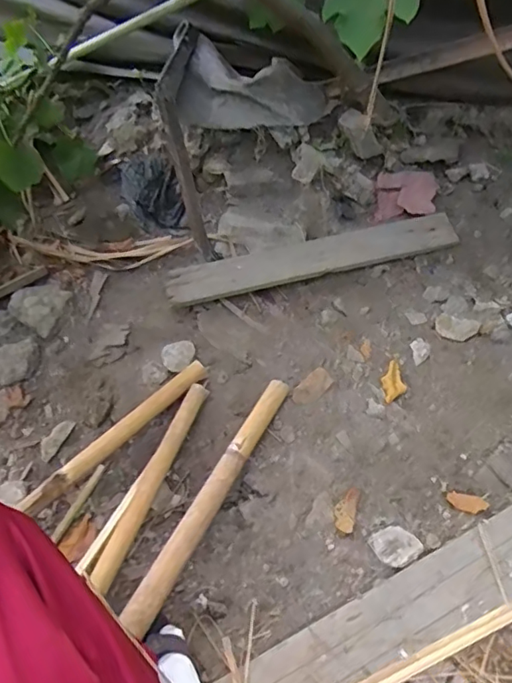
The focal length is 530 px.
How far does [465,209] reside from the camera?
112.5 centimetres

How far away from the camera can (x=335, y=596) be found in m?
0.752

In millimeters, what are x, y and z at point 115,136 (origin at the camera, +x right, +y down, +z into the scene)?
(-347, -506, 1312)

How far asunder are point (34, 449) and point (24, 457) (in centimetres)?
2.0

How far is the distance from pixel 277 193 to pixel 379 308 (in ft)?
1.242

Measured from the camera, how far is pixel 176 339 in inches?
40.91

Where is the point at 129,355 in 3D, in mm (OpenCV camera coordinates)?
(-246, 27, 1033)

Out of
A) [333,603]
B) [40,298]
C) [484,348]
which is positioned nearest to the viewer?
[333,603]

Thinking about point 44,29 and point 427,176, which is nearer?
point 427,176

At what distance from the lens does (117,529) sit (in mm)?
808

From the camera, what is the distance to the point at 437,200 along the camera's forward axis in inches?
44.92

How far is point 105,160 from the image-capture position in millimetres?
1299

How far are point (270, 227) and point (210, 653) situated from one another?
786 mm

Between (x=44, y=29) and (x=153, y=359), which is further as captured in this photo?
(x=44, y=29)

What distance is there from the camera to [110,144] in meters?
1.307

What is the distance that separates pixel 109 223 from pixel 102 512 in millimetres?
673

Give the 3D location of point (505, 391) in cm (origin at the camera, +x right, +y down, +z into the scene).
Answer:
(42.6, 8.6, 90.7)

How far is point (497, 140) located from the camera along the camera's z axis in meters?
1.164

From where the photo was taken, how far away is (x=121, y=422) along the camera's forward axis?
91.3 centimetres

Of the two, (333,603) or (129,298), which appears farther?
(129,298)

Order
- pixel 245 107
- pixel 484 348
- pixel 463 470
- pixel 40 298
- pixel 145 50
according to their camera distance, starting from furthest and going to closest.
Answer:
pixel 145 50
pixel 245 107
pixel 40 298
pixel 484 348
pixel 463 470

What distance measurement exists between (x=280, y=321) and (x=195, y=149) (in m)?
0.491

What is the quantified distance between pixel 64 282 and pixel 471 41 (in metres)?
0.923
